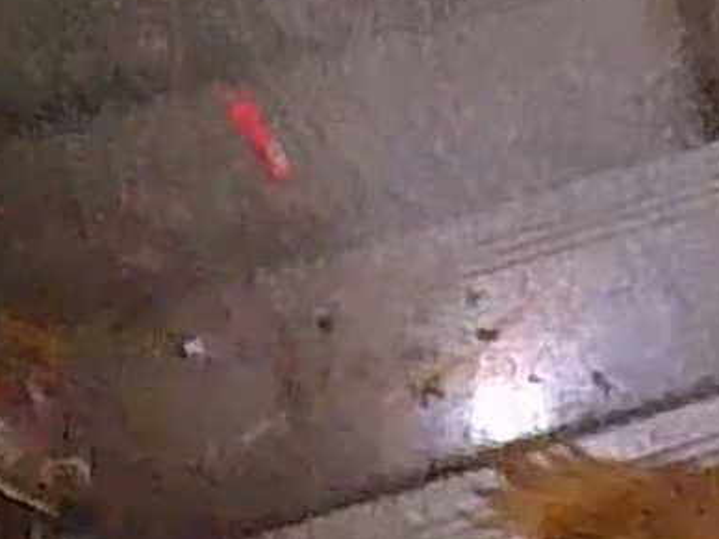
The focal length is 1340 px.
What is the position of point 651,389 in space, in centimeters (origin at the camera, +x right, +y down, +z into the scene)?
(30.0, 12.4, 137.0)

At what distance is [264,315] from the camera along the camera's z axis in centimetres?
136.5

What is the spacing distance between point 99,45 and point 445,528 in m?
0.724

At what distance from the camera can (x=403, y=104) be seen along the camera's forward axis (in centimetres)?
157.3

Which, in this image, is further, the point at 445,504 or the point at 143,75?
the point at 143,75

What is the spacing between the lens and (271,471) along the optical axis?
136.8 centimetres

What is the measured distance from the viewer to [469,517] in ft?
3.908

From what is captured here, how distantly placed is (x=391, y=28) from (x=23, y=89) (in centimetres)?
43.4

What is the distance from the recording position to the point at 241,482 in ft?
4.495

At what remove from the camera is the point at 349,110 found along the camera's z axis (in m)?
1.576

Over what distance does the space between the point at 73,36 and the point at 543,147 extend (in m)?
0.555

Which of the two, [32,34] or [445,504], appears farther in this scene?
[32,34]

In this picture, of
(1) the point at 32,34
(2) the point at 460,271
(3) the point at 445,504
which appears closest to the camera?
(3) the point at 445,504

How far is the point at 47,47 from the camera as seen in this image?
1.525 meters

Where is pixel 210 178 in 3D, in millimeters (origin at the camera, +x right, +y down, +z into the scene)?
(-175, -106, 1577)

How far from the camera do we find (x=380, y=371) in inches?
53.78

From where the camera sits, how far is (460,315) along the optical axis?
1360mm

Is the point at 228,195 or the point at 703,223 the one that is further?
the point at 228,195

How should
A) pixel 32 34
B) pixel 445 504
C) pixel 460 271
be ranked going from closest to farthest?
pixel 445 504 < pixel 460 271 < pixel 32 34

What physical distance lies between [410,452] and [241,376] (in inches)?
7.50

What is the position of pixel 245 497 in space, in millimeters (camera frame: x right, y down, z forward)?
(-117, 234, 1369)

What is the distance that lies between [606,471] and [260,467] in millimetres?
364

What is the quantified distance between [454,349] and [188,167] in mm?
418
